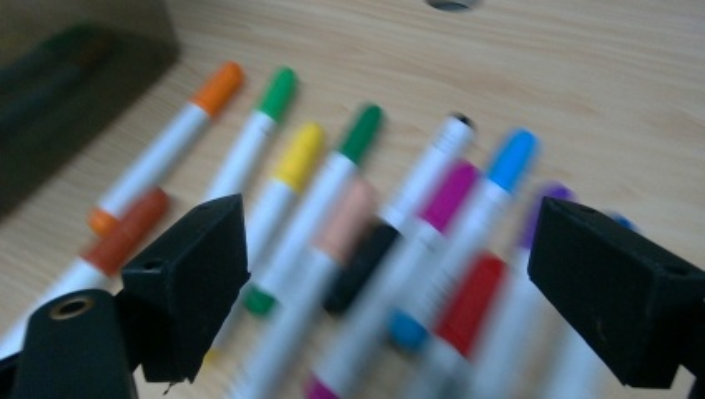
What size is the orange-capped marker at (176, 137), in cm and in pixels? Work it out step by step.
True size ~ 13.1 cm
Opposite edges: (93, 230), (239, 69)
Apparent size = sqrt((239 - 93)**2 + (230 - 69)**2) = 217 px
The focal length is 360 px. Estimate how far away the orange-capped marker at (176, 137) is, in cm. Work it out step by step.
Depth = focal length * true size / apparent size = 360 * 13.1 / 217 = 21.7 cm
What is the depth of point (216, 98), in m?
0.23
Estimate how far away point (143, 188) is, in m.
0.19
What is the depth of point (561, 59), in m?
0.26
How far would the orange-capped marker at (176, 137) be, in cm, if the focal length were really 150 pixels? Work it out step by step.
Depth = focal length * true size / apparent size = 150 * 13.1 / 217 = 9.1 cm
